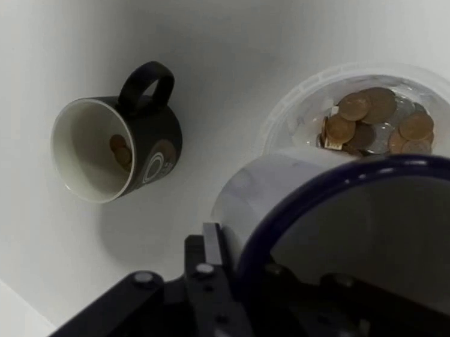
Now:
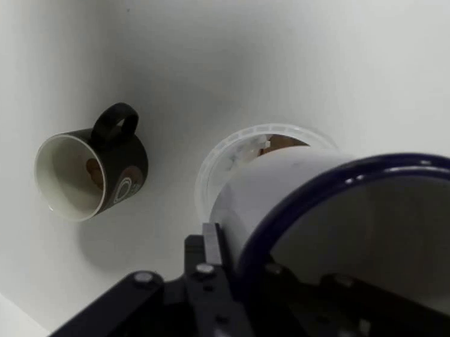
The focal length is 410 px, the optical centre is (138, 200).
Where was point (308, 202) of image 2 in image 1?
on the gripper
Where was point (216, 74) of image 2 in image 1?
[269, 27]
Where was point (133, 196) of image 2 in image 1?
[165, 177]
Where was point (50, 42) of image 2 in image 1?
[71, 2]
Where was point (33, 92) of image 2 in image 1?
[51, 60]
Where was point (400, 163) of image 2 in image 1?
on the gripper
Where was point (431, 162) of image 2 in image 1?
on the gripper
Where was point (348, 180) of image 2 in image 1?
on the gripper
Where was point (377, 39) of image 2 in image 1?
out of view
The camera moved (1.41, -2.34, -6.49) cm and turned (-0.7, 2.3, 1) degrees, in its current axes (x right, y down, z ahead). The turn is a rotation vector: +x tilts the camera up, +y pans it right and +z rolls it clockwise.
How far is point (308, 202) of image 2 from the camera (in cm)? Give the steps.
Same point in image 1: it moves with the camera, so can't triangulate
Depth by eye ≈ 12.1 cm
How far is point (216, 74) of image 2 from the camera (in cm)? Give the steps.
Same point in image 1: (269, 27)
Lens distortion: small
With the camera's turn undone = (269, 27) rotated by (0.7, -2.3, -1) degrees = (249, 21)
Parallax in y = 21 - 74 = -53 px
Pixels from centre = 21 - 200 = -179 px
Depth = (focal length × move down - pixels from centre × move ahead) / parallax = (410 × (-2.34) - (-179) × (-6.49)) / (-53) = (-959.4 - 1161.71) / (-53) = -2121.11 / (-53) = 40.0 cm
